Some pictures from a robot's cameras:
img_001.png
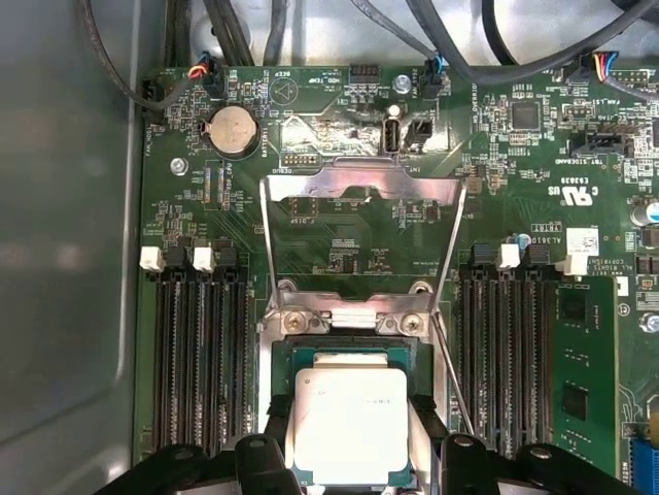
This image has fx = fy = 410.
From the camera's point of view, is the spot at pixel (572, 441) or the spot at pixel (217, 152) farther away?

the spot at pixel (217, 152)

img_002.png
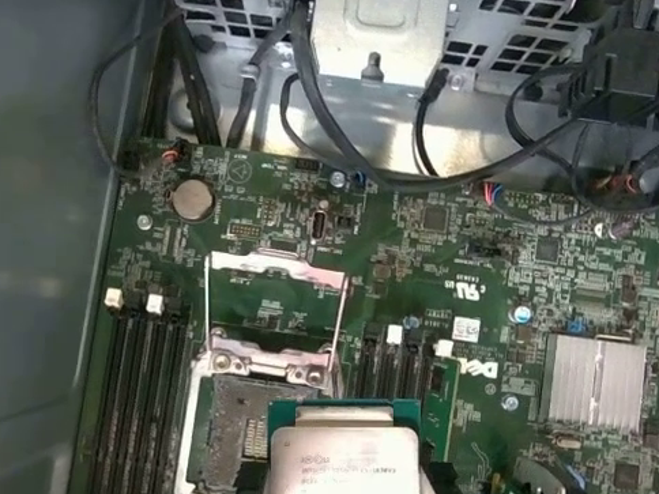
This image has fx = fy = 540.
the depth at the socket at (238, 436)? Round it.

approx. 26 centimeters

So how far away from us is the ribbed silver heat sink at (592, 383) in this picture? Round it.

approx. 26 centimeters

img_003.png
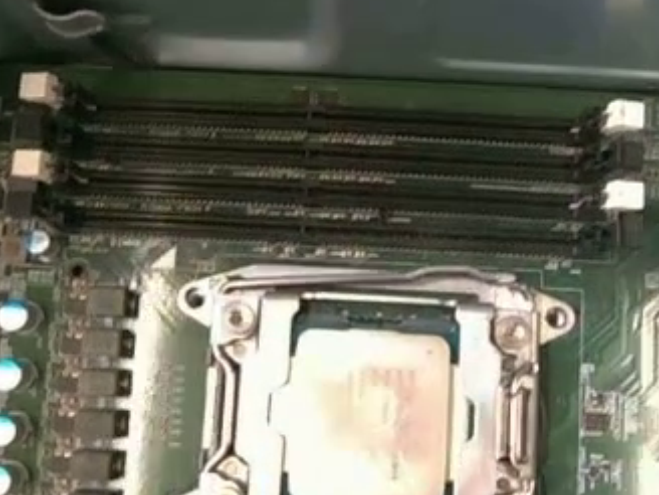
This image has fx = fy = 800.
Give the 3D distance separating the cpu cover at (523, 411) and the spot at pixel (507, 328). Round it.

approx. 2 centimeters

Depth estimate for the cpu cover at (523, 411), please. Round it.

approx. 20 centimeters

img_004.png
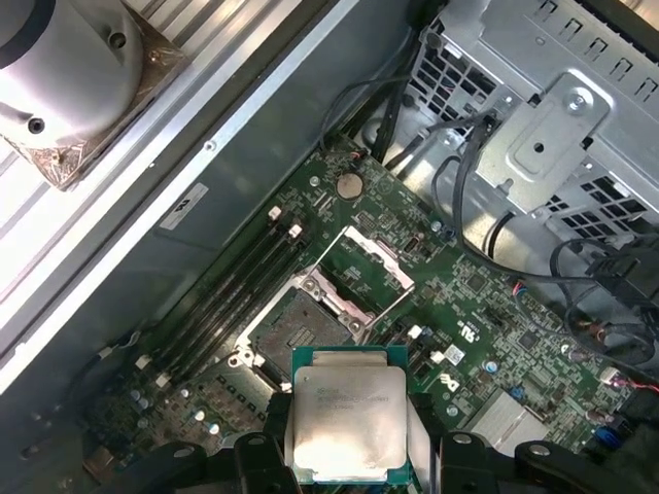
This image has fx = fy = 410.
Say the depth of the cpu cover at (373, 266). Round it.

approx. 32 centimeters

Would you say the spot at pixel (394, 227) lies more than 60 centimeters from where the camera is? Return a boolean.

false

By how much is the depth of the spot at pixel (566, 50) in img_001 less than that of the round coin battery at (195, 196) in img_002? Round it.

11 centimeters

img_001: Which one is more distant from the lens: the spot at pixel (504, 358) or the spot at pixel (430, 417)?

the spot at pixel (504, 358)

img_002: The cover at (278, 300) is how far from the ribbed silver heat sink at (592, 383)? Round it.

approx. 16 centimeters

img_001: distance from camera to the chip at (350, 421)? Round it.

approx. 16 centimeters

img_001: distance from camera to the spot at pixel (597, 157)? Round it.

approx. 17 centimeters

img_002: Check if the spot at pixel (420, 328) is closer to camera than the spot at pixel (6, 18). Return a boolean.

false

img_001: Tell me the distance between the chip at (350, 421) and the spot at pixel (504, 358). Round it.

approx. 7 centimeters

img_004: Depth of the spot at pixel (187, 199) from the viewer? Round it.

approx. 21 centimeters

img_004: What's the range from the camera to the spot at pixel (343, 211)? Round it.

approx. 32 centimeters

